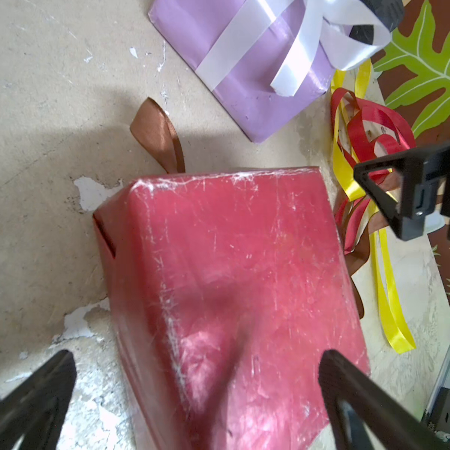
For a person standing opposite the camera and facing it, which side of the brown ribbon at (154, 133) is the white ribbon at (329, 14) on from their point of view, left or right?
Left
If the picture were rotated 90 degrees clockwise, would the brown ribbon at (154, 133) appear below or above the white ribbon at (329, 14)?
Above
